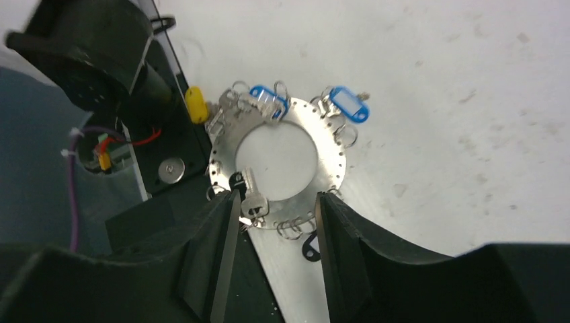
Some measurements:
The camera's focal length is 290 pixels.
(1) Tell which is farther away: the spot at x=476, y=91 or the spot at x=315, y=291.
Solution: The spot at x=476, y=91 lies farther out.
(2) Which is closest to the camera between the spot at x=249, y=267 and the spot at x=226, y=139?
Solution: It's the spot at x=249, y=267.
(3) I'd like to know which is nearer the camera: the spot at x=411, y=274 or the spot at x=364, y=190.
Solution: That would be the spot at x=411, y=274.
(4) The spot at x=429, y=194 is how far from the camera? [centimeters]
Solution: Approximately 26.7 cm.
